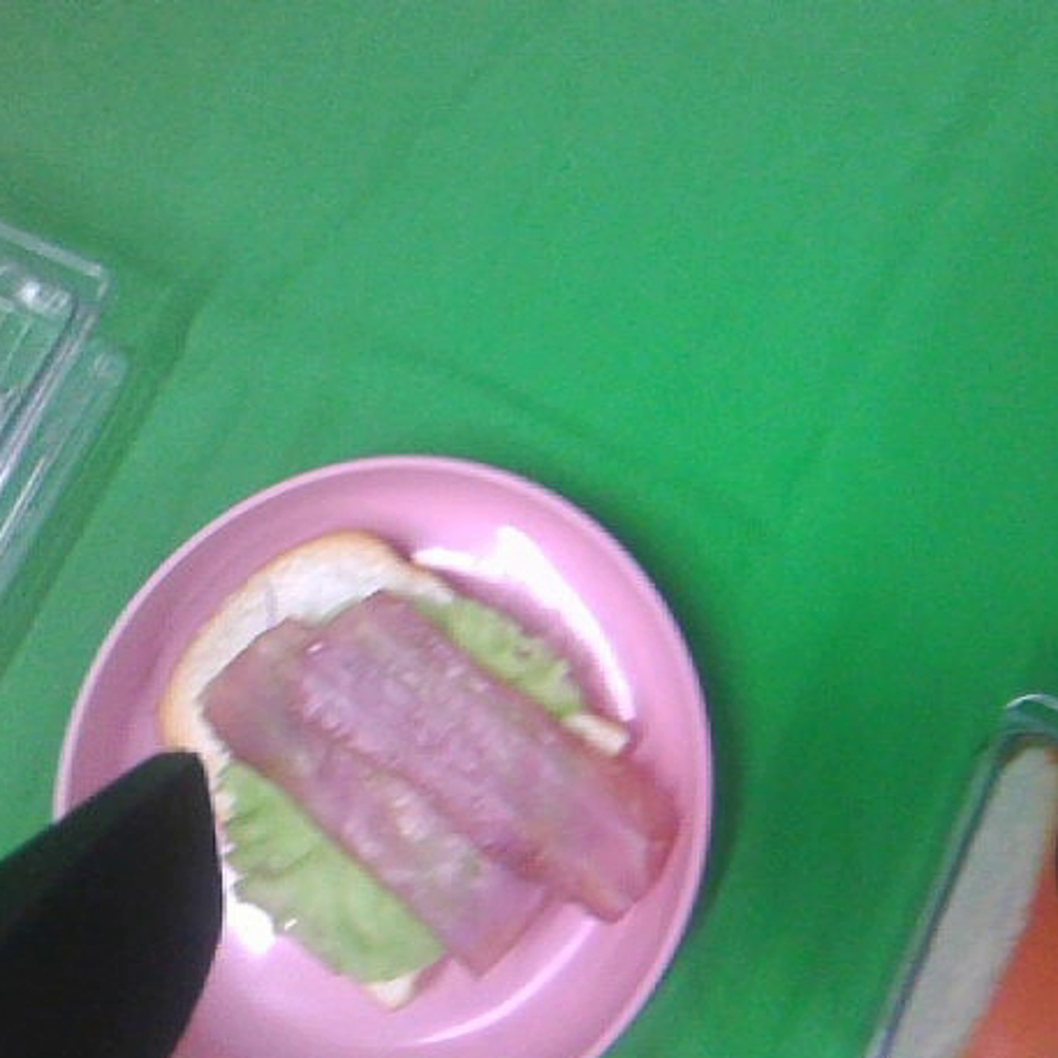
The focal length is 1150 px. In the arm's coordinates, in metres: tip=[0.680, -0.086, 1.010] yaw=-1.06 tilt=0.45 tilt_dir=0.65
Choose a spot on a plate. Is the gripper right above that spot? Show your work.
Plate: pixel (281, 1036)
Where the gripper would land: (652, 671)
Offset right in the picture ≈ -0.117 m
Offset up in the picture ≈ -0.113 m
Picture right, in the arm's axes = (cos(yaw), sin(yaw)) = (cos(-1.06), sin(-1.06)) = (0.489, -0.872)
Picture up, in the arm's axes = (-sin(yaw), cos(yaw)) = (0.872, 0.489)
Move = offset right · picture right + offset up · picture up = -0.117 · (0.489, -0.872) + (-0.113) · (0.872, 0.489) = (-0.156, 0.047) m
New position = tip + move = (0.680, -0.086) + (-0.156, 0.047) = (0.524, -0.039) m
Length of the move = √((-0.156)² + 0.047²) = 0.163 m
Lined up (within 0.02 m)? 0.163 ≥ 0.02, so no
